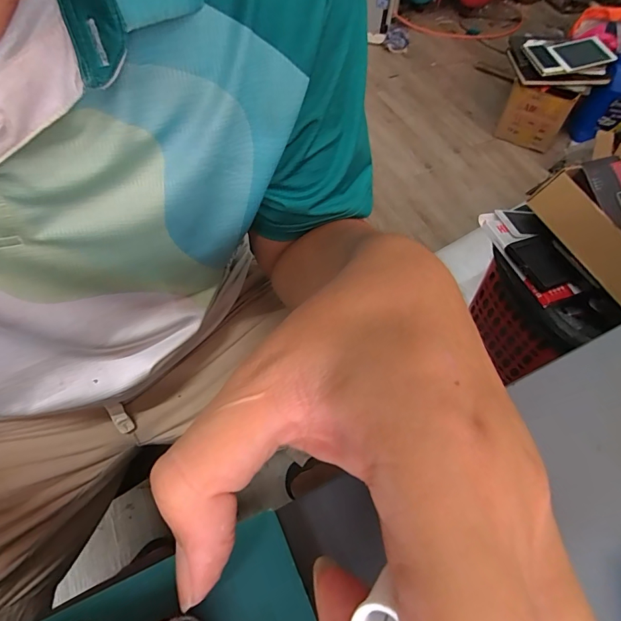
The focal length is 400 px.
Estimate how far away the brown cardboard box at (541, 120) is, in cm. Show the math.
Edges: (547, 88), (523, 148)
Actual span ≈ 23.4 cm
Apparent span = √((547 - 523)² + (148 - 88)²) = 65 px
Distance = focal length × actual span / apparent span = 400 × 23.4 / 65 = 144.0 cm
